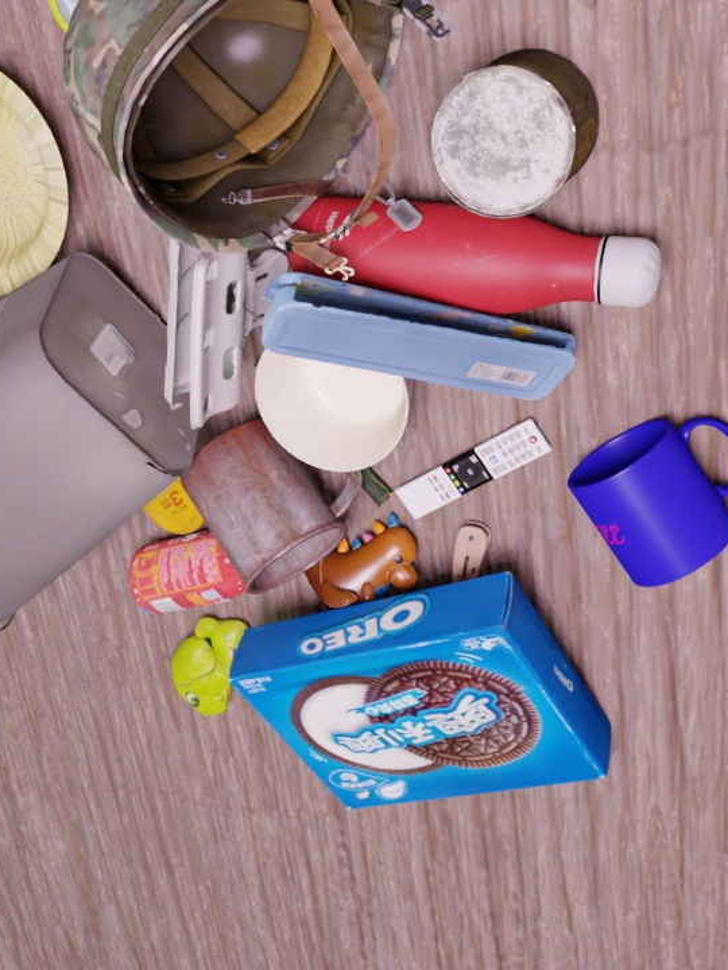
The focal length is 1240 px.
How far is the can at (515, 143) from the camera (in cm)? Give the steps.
Edge pixels: (430, 130), (598, 130)
Physical span parallel to the image plane: about 10.4 cm
Span in pixels = 598 - 430 = 168 px
Depth = focal length * physical span / span in pixels = 1240 * 10.4 / 168 = 76.8 cm
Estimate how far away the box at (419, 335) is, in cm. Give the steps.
Edge pixels: (268, 309), (573, 367)
Physical span parallel to the image plane: about 20.3 cm
Span in pixels = sqrt((573 - 268)^2 + (367 - 309)^2) = 310 px
Depth = focal length * physical span / span in pixels = 1240 * 20.3 / 310 = 81.2 cm
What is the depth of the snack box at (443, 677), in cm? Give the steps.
Edge pixels: (232, 665), (606, 773)
Physical span parallel to the image plane: about 30.4 cm
Span in pixels = sqrt((606 - 232)^2 + (773 - 665)^2) = 389 px
Depth = focal length * physical span / span in pixels = 1240 * 30.4 / 389 = 96.9 cm
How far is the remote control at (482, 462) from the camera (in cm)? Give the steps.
Edge pixels: (404, 508), (543, 433)
Physical span parallel to the image plane: about 11.6 cm
Span in pixels = sqrt((543 - 404)^2 + (508 - 433)^2) = 158 px
Depth = focal length * physical span / span in pixels = 1240 * 11.6 / 158 = 91.0 cm
